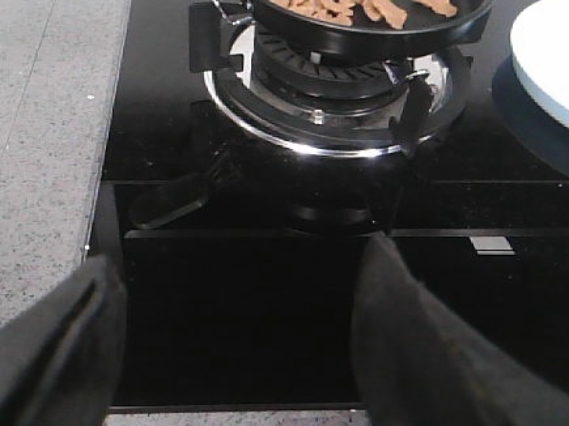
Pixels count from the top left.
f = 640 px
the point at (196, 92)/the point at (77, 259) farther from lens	the point at (196, 92)
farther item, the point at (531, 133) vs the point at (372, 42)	the point at (531, 133)
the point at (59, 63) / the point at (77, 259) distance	18 cm
